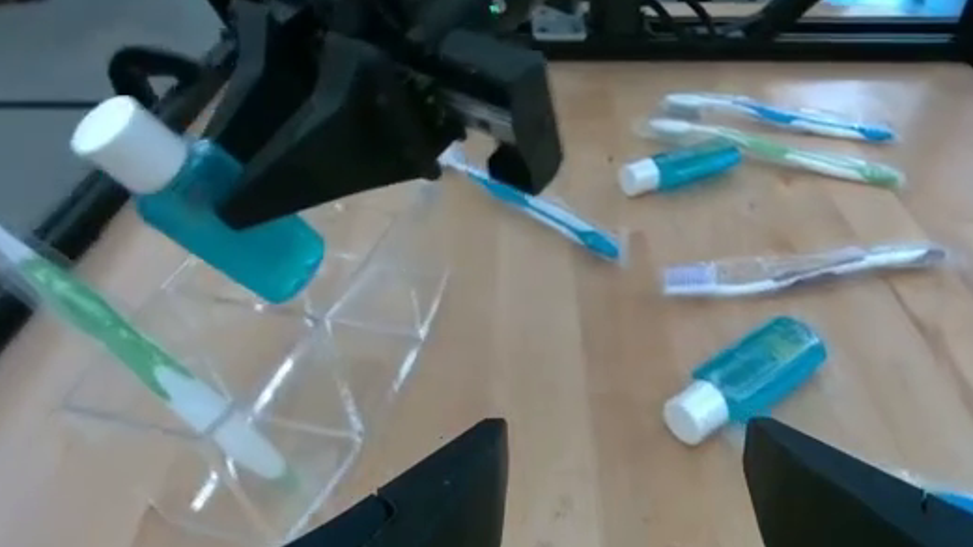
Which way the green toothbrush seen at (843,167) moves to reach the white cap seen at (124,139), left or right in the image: left.
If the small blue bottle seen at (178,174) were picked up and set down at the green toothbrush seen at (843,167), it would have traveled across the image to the right.
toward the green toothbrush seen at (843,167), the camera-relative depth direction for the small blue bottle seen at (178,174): farther
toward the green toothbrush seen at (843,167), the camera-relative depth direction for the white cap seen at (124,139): farther
